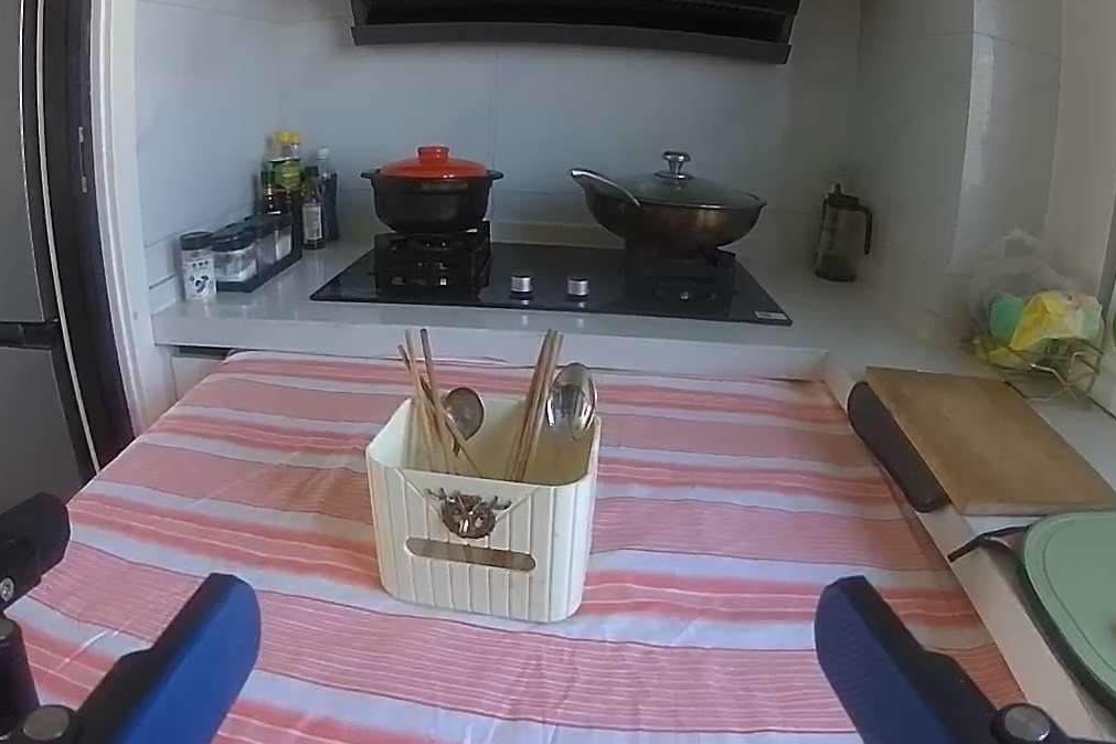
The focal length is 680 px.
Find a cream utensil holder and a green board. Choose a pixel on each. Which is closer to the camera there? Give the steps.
Cream utensil holder: pixel (457, 542), depth ~ 47.3 cm
Green board: pixel (1095, 567), depth ~ 40.3 cm
Depths: 40.3 < 47.3
Closer to the camera: green board
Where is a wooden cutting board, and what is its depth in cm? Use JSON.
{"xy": [997, 458], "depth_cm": 57.0}
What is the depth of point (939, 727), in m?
0.071
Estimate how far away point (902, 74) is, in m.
1.035
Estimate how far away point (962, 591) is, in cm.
50.0
